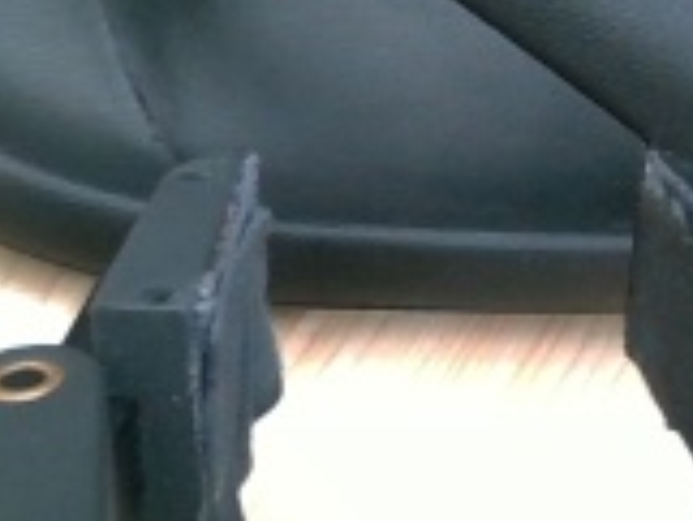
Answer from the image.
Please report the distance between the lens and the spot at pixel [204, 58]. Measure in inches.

Depth: 6.4 in.

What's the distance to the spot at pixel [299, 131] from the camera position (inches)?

I'd estimate 6.4 in.

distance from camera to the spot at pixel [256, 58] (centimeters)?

Maybe 16.6 cm.

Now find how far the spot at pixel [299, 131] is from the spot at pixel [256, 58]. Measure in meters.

Roughly 0.017 m in a straight line.

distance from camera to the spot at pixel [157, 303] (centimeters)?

I'd say 7.1 cm.

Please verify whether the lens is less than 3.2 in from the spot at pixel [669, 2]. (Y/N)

N

